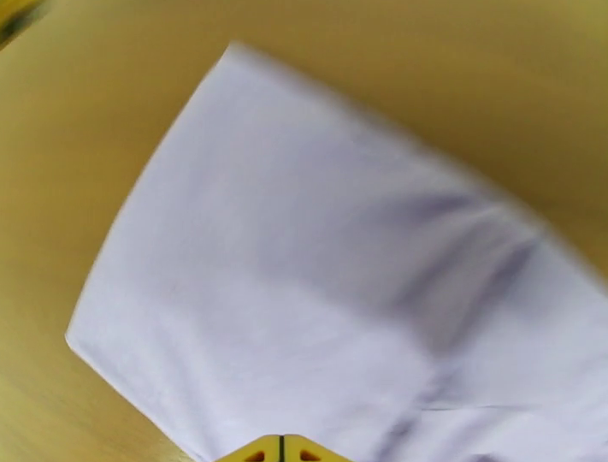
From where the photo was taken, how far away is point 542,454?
0.145 meters

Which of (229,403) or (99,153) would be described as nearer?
(229,403)

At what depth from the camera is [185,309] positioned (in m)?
0.198

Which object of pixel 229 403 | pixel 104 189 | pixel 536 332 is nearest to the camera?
pixel 536 332

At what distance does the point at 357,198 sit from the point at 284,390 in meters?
0.109

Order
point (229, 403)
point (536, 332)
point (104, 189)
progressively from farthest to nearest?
point (104, 189) → point (229, 403) → point (536, 332)

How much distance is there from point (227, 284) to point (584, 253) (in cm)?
21.0

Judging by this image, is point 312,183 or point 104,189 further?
point 104,189

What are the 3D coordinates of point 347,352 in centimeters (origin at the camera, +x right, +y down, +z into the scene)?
(2.3, 6.2, 17.7)

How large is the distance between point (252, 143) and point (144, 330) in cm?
13.1

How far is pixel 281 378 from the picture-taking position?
18.1cm

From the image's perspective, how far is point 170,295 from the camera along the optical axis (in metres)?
0.201

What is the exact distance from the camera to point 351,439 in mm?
170

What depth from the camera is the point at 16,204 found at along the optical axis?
246 mm

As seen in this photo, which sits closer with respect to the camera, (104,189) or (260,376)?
(260,376)

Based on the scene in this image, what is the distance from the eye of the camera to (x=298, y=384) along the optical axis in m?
0.179

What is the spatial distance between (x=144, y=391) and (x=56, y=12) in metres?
0.426

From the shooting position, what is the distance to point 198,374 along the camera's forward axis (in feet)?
0.627

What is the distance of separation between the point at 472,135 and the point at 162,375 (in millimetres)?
230

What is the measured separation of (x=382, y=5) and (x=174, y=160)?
0.559ft

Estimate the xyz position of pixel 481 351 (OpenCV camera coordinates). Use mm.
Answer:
(94, 60, 163)

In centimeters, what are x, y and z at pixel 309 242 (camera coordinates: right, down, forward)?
(0.3, 0.6, 18.8)

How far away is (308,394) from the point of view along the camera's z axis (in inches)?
6.98
